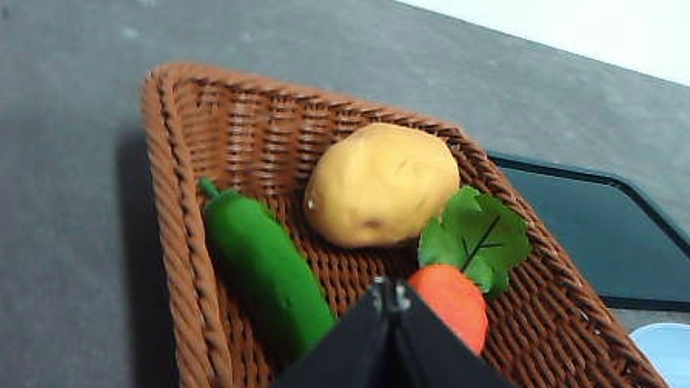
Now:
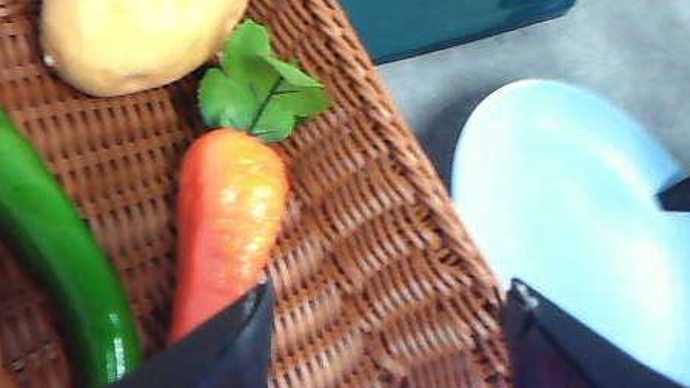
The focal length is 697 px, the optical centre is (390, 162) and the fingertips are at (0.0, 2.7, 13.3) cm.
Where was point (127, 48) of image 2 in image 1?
[372, 194]
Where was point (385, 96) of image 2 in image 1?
[576, 272]
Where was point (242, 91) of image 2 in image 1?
[455, 243]
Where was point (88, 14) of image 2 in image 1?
[352, 164]
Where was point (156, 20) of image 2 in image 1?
[397, 176]
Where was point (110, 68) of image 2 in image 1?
[357, 208]
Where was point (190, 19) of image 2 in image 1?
[420, 183]
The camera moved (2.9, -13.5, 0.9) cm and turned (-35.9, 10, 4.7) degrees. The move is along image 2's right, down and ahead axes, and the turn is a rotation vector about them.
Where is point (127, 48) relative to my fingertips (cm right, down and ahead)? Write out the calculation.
In image 1: (372, 194)
Lens distortion: small
With the camera's turn undone = (372, 194) rotated by (35.9, -10, -4.7) degrees = (210, -293)
Parallax in y = -293 - 48 = -341 px
Pixels from centre = -293 - 162 = -455 px
Depth = (focal length · move down - pixels from centre · move ahead) / parallax = (697 · (-13.5) - (-455) · 0.9) / (-341) = (-9409.5 - (-409.5)) / (-341) = -9000 / (-341) = 26.4 cm
Right of the camera = (x - centre x) · depth / focal length = (127 - 390) · 26.4 / 697 = -10.0 cm
Down from the camera = (y - centre y) · depth / focal length = (48 - 162) · 26.4 / 697 = -4.3 cm
From the fingertips = (right, down, depth) - fingertips = (-10.0, -4.3, 26.4) - (0.0, 2.7, 13.3) = (-10.0, -7.0, 13.1) cm
If I closed now, would that point be between the fingertips? no
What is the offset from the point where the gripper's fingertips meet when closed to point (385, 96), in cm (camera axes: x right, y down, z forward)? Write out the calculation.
In image 1: (576, 272)
Lens distortion: small
With the camera's turn undone = (576, 272) rotated by (35.9, -10, -4.7) degrees = (449, -201)
Parallax in y = -201 - 96 = -297 px
Pixels from centre = -201 - 162 = -363 px
Depth = (focal length · move down - pixels from centre · move ahead) / parallax = (697 · (-13.5) - (-363) · 0.9) / (-297) = (-9409.5 - (-326.7)) / (-297) = -9082.8 / (-297) = 30.6 cm
Right of the camera = (x - centre x) · depth / focal length = (385 - 390) · 30.6 / 697 = -0.2 cm
Down from the camera = (y - centre y) · depth / focal length = (96 - 162) · 30.6 / 697 = -2.9 cm
From the fingertips = (right, down, depth) - fingertips = (-0.2, -2.9, 30.6) - (0.0, 2.7, 13.3) = (-0.2, -5.6, 17.3) cm
If I closed now, would that point be between the fingertips? no
